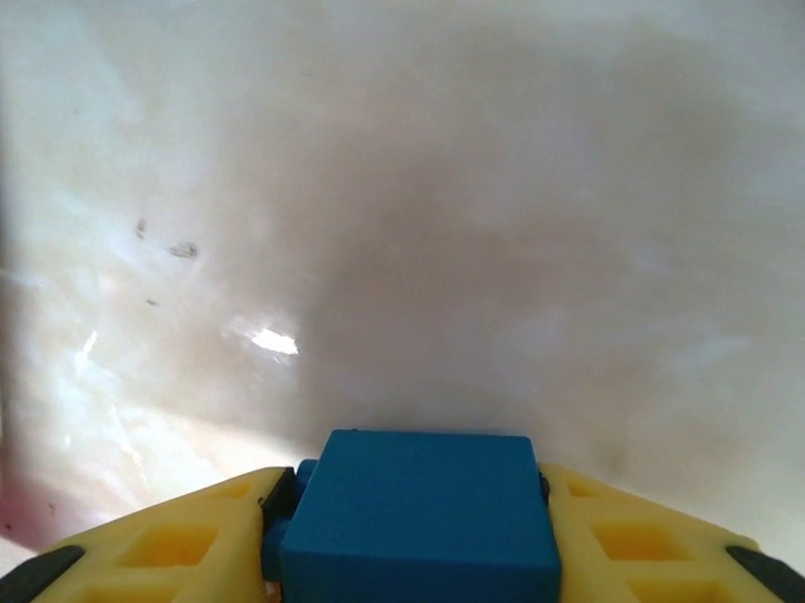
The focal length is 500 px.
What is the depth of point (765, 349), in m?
0.087
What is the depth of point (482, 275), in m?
0.091
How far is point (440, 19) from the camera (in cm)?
7.9
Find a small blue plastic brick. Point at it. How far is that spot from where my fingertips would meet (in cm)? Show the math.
Where the fingertips would meet: at (406, 493), depth ≈ 9.3 cm
Small blue plastic brick: at (434, 518), depth ≈ 7.1 cm
Ahead = object depth − fingertip depth = 7.1 − 9.3 = -2.2 cm
Right of the fingertips ≈ 0.4 cm
Down from the fingertips ≈ -0.5 cm
Distance = √(ahead² + right² + down²) = √((-2.2)² + 0.4² + (-0.5)²) = 2.3 cm
